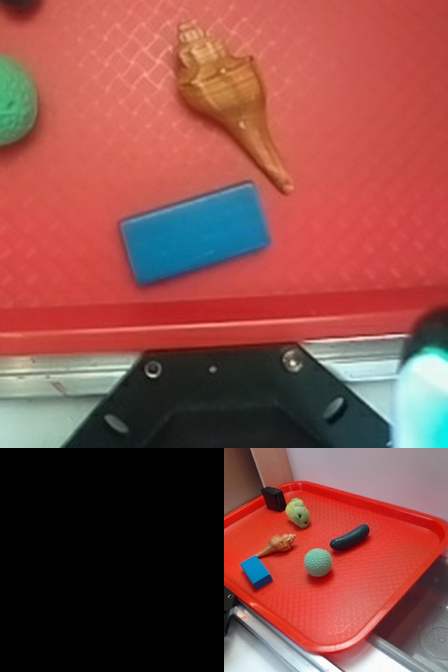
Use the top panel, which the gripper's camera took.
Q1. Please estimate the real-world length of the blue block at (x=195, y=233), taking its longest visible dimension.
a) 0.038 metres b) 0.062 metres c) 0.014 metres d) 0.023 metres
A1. b

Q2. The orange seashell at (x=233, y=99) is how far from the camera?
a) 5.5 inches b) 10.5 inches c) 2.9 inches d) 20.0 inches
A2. b

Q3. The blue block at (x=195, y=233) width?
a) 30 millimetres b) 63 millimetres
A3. a

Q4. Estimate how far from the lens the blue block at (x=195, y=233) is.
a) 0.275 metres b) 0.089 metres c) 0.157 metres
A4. a

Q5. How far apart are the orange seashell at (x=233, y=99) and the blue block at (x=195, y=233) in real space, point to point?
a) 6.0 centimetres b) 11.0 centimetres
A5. a

